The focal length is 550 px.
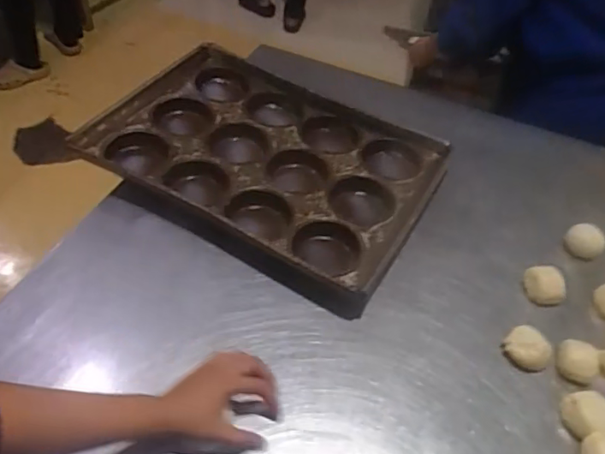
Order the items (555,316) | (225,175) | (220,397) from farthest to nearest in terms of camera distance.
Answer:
(225,175), (555,316), (220,397)

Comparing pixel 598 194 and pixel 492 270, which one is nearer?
pixel 492 270

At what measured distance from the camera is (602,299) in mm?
807

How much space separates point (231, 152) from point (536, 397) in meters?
0.648

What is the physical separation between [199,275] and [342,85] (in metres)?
0.635

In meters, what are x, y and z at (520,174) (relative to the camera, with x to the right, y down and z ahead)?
(0.413, -0.100, 1.051)

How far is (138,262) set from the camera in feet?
2.721

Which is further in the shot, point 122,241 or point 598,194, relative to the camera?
point 598,194

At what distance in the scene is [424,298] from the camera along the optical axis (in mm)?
810

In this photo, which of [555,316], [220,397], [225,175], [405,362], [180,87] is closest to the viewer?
[220,397]

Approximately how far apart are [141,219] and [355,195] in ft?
1.159

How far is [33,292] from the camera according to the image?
0.777 meters

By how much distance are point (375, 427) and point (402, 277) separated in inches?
9.77

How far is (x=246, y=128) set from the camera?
3.398 ft

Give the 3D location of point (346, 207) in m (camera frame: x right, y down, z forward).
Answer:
(0.073, -0.032, 0.930)

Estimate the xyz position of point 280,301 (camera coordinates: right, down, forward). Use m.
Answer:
(-0.032, 0.105, 0.785)

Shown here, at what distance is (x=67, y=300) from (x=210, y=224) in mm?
230

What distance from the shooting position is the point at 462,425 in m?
0.676

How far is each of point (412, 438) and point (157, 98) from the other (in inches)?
29.95

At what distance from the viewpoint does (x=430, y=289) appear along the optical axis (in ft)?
2.694

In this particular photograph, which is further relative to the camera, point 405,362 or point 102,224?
point 102,224

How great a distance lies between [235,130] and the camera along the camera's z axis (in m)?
1.039

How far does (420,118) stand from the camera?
118.8cm
